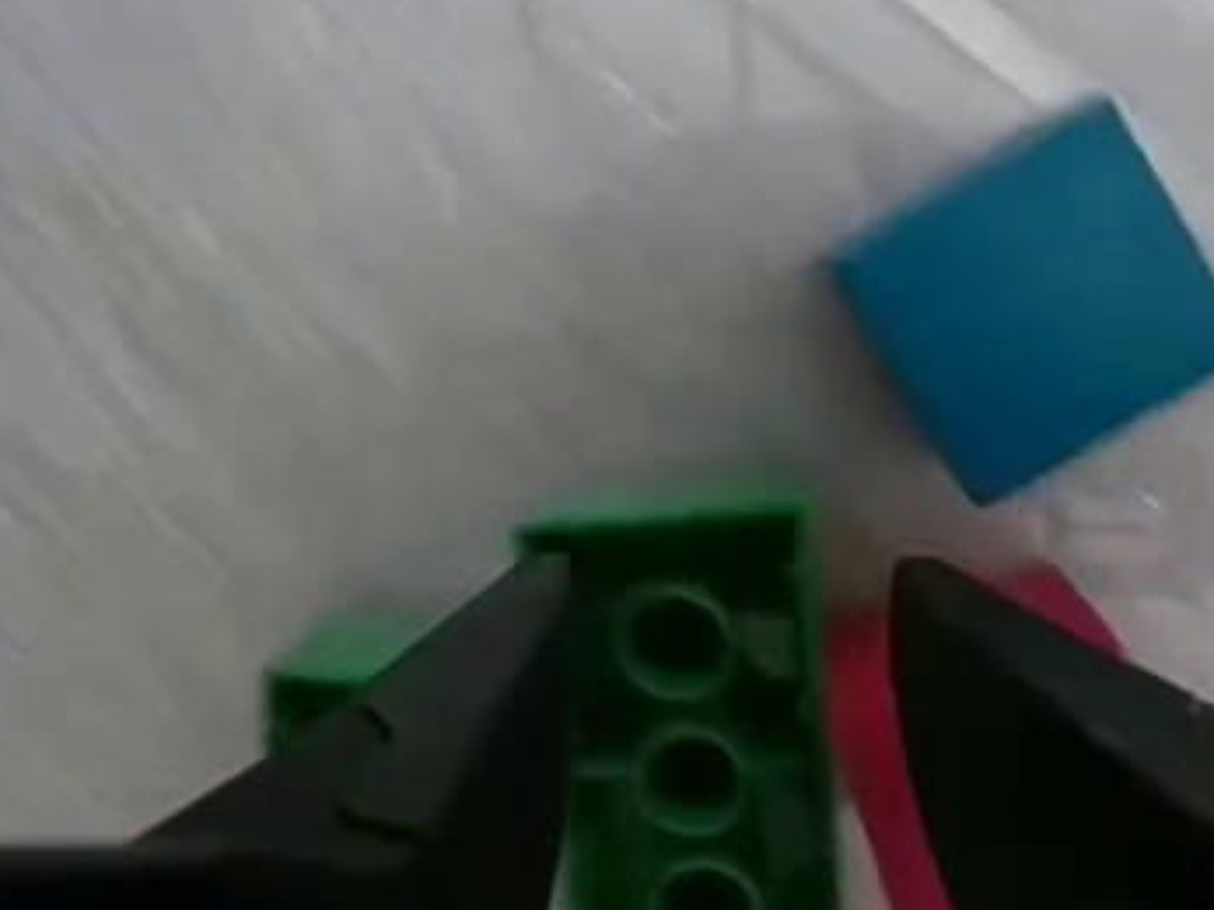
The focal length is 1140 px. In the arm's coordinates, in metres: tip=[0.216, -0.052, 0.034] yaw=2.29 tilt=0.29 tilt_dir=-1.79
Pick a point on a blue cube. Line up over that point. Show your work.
Blue cube: at (1044, 302)
Spot straight below the gripper: (747, 570)
Offset right in the picture ≈ 0.029 m
Offset up in the picture ≈ 0.030 m
Picture right, in the arm's axes = (cos(yaw), sin(yaw)) = (cos(2.29), sin(2.29)) = (-0.659, 0.752)
Picture up, in the arm's axes = (-sin(yaw), cos(yaw)) = (-0.752, -0.659)
Move = offset right × picture right + offset up × picture up = 0.029 × (-0.659, 0.752) + 0.030 × (-0.752, -0.659) = (-0.042, 0.002) m
Goal = tip + move = (0.216, -0.052) + (-0.042, 0.002) = (0.174, -0.050) m
Length of the move = √((-0.042)² + 0.002²) = 0.042 m
Lined up to begin with (within 0.02 m)? 0.042 ≥ 0.02, so no
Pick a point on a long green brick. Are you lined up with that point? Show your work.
Long green brick: at (694, 799)
Spot straight below the gripper: (747, 570)
Offset right in the picture ≈ -0.005 m
Offset up in the picture ≈ -0.026 m
Picture right, in the arm's axes = (cos(yaw), sin(yaw)) = (cos(2.29), sin(2.29)) = (-0.659, 0.752)
Picture up, in the arm's axes = (-sin(yaw), cos(yaw)) = (-0.752, -0.659)
Move = offset right × picture right + offset up × picture up = -0.005 × (-0.659, 0.752) + (-0.026) × (-0.752, -0.659) = (0.023, 0.013) m
Goal = tip + move = (0.216, -0.052) + (0.023, 0.013) = (0.239, -0.039) m
Length of the move = √(0.023² + 0.013²) = 0.026 m
Lined up (within 0.02 m)? 0.026 ≥ 0.02, so no
